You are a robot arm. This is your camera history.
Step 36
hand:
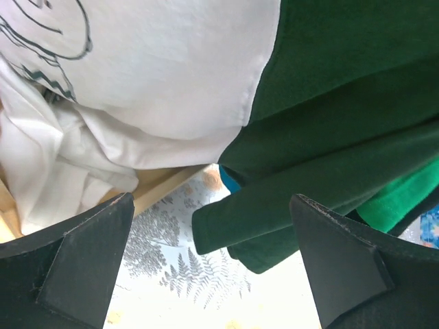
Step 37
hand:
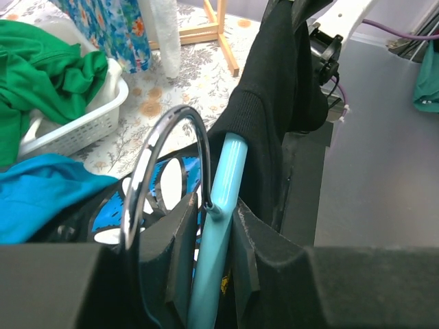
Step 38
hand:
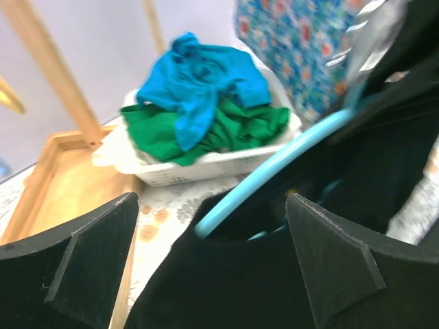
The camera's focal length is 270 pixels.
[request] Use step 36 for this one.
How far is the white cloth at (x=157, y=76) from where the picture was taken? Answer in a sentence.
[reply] The camera is 7.7 in from the white cloth at (x=157, y=76).
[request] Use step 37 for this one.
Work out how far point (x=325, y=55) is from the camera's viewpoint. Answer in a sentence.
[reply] It's 17.7 in away.
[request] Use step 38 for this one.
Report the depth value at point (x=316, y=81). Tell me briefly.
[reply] 17.3 in, roughly.
